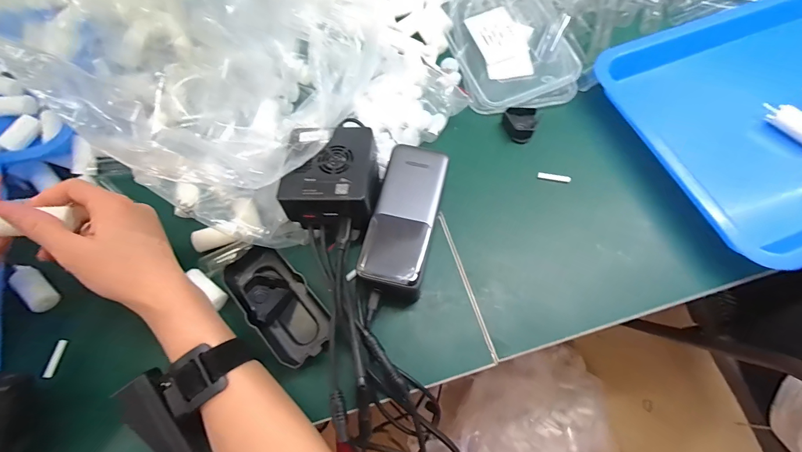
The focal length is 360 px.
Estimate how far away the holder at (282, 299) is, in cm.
31.2
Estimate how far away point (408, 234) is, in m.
0.304
